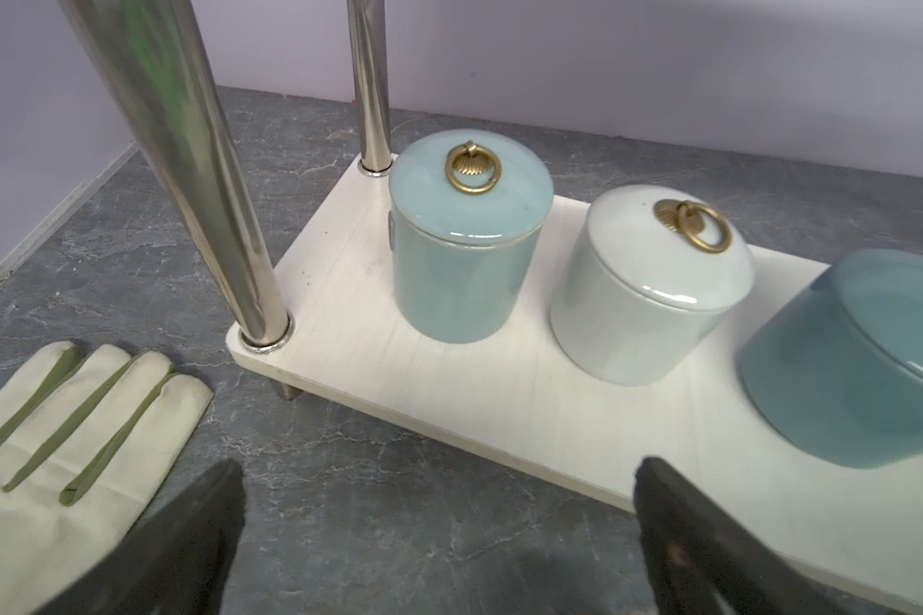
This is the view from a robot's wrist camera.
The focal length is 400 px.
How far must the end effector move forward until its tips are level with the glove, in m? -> 0.078 m
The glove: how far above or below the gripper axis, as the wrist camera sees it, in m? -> down 0.120 m
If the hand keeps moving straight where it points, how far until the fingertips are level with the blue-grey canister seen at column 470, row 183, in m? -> 0.113 m
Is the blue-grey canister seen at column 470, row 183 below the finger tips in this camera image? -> no
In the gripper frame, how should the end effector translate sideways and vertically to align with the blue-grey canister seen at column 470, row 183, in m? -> right 0.018 m; up 0.034 m
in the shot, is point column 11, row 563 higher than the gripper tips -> no
